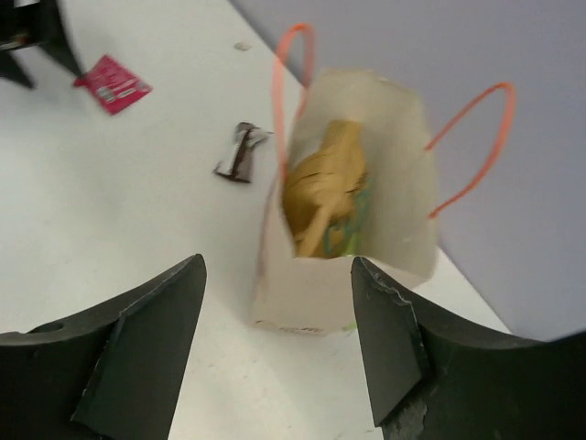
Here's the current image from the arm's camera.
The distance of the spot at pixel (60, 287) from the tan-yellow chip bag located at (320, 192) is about 36.9 centimeters.
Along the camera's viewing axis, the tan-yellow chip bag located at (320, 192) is 32.6 centimeters out.
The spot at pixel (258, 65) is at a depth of 70.7 centimeters.
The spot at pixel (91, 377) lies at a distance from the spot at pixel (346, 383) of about 47.5 centimeters.
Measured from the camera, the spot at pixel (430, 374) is 6.8 centimeters away.
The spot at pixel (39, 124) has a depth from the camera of 54.9 centimeters.
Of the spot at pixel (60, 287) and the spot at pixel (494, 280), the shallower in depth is the spot at pixel (60, 287).
